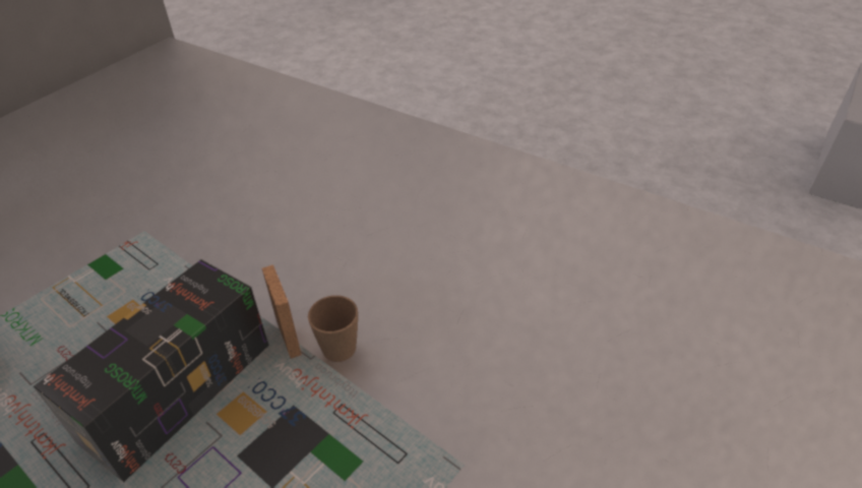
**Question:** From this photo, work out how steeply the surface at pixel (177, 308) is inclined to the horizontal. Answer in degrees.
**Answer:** 0 deg

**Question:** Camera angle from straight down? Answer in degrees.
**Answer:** 47 deg

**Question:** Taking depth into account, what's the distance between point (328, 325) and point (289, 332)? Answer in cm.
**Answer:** 5.8 cm

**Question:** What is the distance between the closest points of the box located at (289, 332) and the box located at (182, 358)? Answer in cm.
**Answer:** 1.9 cm

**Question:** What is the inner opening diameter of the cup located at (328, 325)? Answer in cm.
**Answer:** 5.5 cm

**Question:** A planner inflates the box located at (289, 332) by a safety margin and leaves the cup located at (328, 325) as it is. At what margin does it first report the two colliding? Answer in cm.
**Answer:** 1.7 cm

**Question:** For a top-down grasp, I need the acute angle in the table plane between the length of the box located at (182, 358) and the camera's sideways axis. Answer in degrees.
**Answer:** 56 deg

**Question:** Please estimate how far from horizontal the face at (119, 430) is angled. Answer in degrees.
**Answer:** 90 deg

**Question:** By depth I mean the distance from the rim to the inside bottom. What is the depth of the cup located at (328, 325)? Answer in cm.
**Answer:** 5.9 cm

